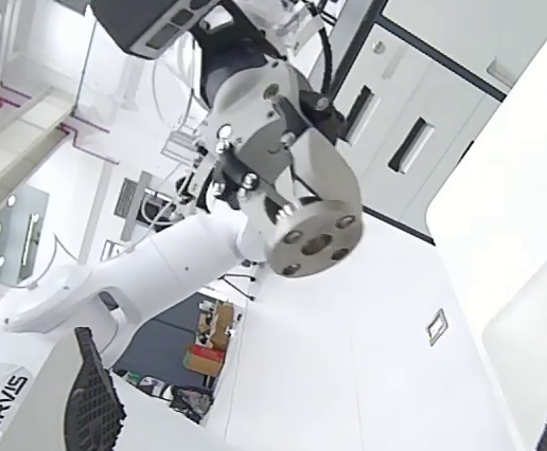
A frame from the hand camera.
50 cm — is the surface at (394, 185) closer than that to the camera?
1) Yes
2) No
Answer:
2) No
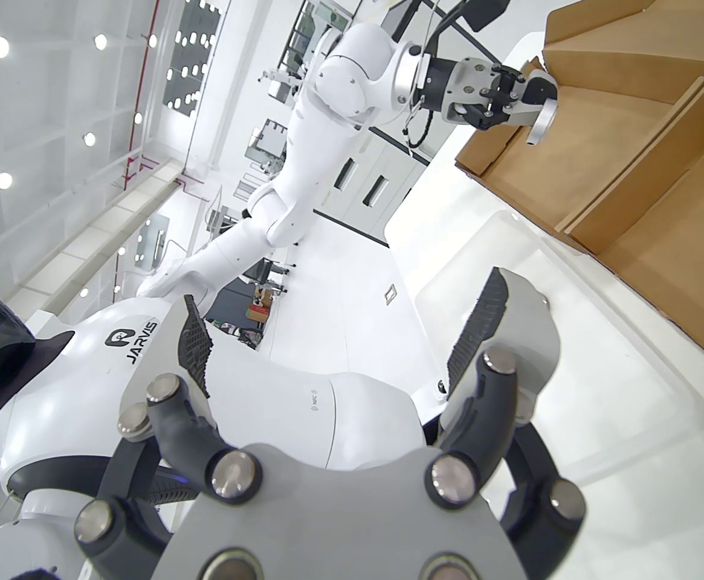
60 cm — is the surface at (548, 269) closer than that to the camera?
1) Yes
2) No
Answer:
1) Yes
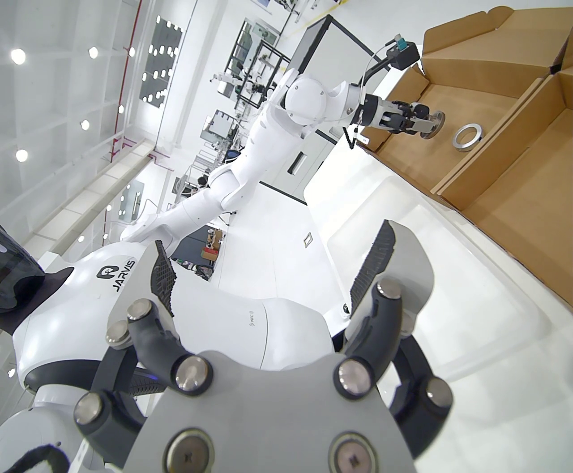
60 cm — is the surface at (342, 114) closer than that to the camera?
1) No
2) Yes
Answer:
2) Yes
